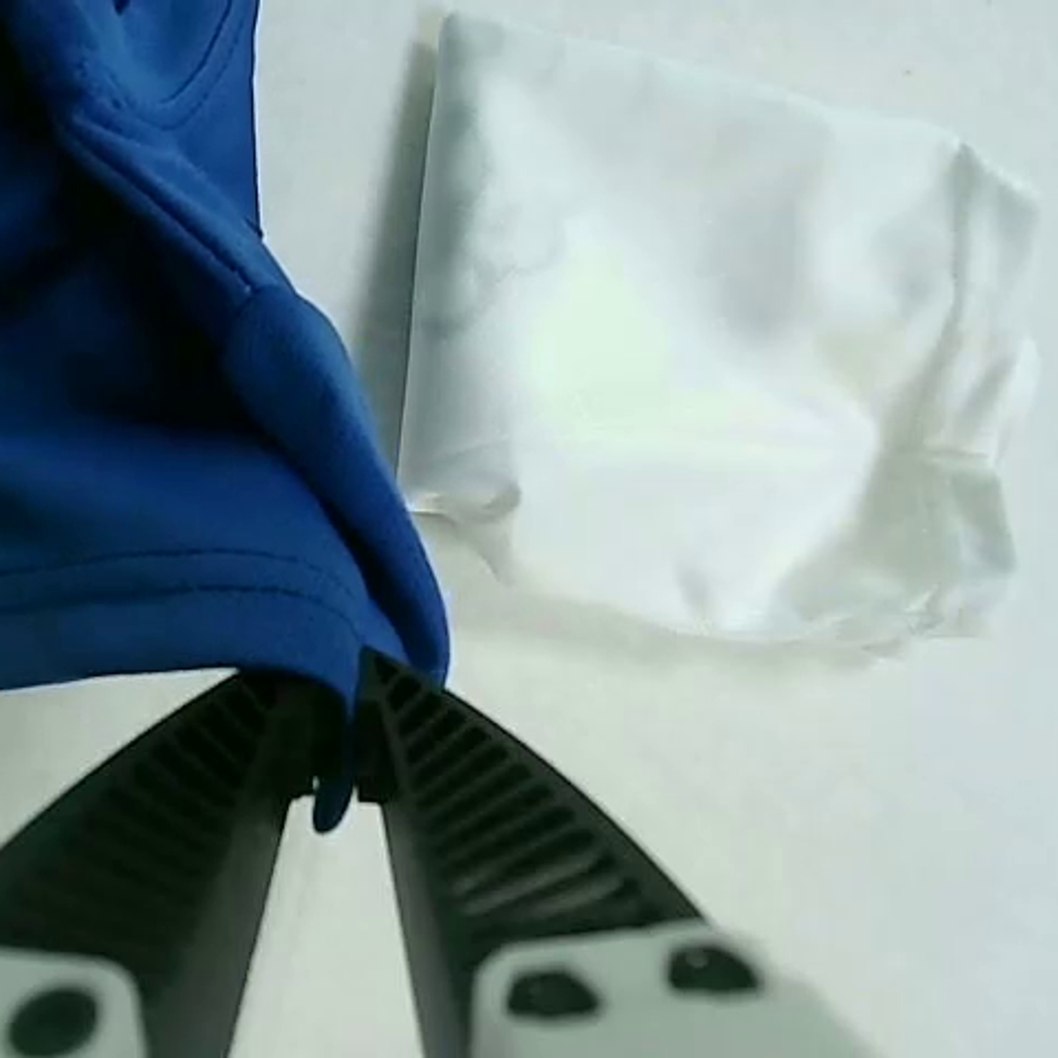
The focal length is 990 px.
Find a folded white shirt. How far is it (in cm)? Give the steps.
Pixel: (708, 375)
Edges: (685, 633), (752, 86)
Size in the image = sqrt((752 - 685)^2 + (633 - 86)^2) = 551 px
Actual size ≈ 13.2 cm
Depth = focal length * actual size / size in the image = 990 * 13.2 / 551 = 23.7 cm
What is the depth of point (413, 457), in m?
0.21
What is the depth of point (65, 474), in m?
0.15
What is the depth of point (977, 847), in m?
0.28
